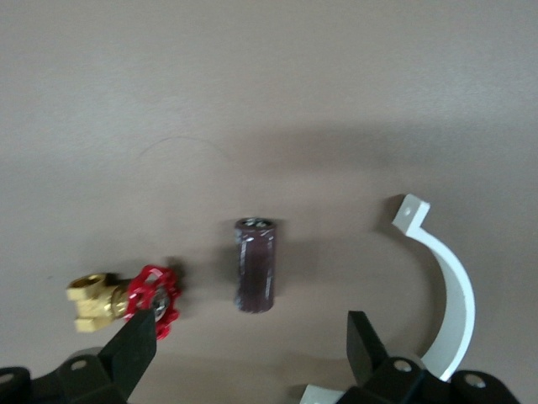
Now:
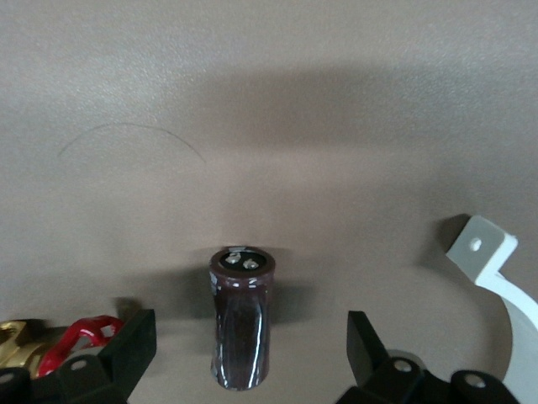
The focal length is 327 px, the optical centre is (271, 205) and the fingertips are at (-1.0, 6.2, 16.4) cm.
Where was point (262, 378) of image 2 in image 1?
[270, 305]
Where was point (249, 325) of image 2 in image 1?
[261, 264]
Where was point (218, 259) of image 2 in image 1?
[239, 223]
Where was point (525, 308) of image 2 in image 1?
[441, 252]
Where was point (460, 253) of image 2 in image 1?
[399, 219]
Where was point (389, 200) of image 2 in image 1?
[353, 188]
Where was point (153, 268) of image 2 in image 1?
[194, 234]
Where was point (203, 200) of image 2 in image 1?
[230, 187]
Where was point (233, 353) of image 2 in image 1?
[250, 283]
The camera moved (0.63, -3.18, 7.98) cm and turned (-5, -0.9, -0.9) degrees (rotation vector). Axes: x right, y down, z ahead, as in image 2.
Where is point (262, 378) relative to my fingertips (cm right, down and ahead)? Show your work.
Match in image 1: (270, 305)
Lens distortion: small
With the camera's turn undone = (270, 305) rotated by (5, 0.9, 0.9) degrees = (274, 275)
Shift in y = 275 - 378 = -103 px
Pixels from centre = 275 - 205 = 70 px
Depth = (focal length · move down - pixels from centre · move ahead) / shift = (327 · (-3.18) - 70 · 7.98) / (-103) = (-1039.86 - 558.6) / (-103) = -1598.46 / (-103) = 15.5 cm
Right of the camera = (x - centre x) · depth / focal length = (262 - 271) · 15.5 / 327 = -0.4 cm
Down from the camera = (y - centre y) · depth / focal length = (378 - 205) · 15.5 / 327 = 8.2 cm
From the fingertips = (right, down, depth) - fingertips = (-0.4, 8.2, 15.5) - (-1.0, 6.2, 16.4) = (0.6, 2.0, -0.9) cm
If I closed now, would that point be between the fingertips? no
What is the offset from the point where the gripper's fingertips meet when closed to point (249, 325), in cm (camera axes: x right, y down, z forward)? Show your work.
Match in image 1: (261, 264)
Lens distortion: small
With the camera's turn undone = (261, 264) rotated by (5, 0.9, 0.9) degrees = (266, 235)
Shift in y = 235 - 325 = -90 px
Pixels from centre = 235 - 205 = 30 px
Depth = (focal length · move down - pixels from centre · move ahead) / shift = (327 · (-3.18) - 30 · 7.98) / (-90) = (-1039.86 - 239.4) / (-90) = -1279.26 / (-90) = 14.2 cm
Right of the camera = (x - centre x) · depth / focal length = (249 - 271) · 14.2 / 327 = -1.0 cm
Down from the camera = (y - centre y) · depth / focal length = (325 - 205) · 14.2 / 327 = 5.2 cm
From the fingertips = (right, down, depth) - fingertips = (-1.0, 5.2, 14.2) - (-1.0, 6.2, 16.4) = (0.0, -1.0, -2.2) cm
If I closed now, would that point be between the fingertips? maybe
